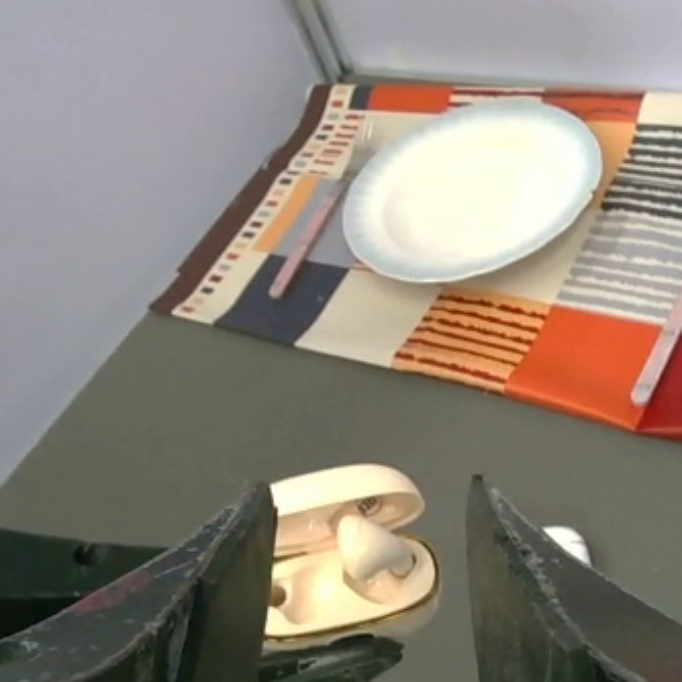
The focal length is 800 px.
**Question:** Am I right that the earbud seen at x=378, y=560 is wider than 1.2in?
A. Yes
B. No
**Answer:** B

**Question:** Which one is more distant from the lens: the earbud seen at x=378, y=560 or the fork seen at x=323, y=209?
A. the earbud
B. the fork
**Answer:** B

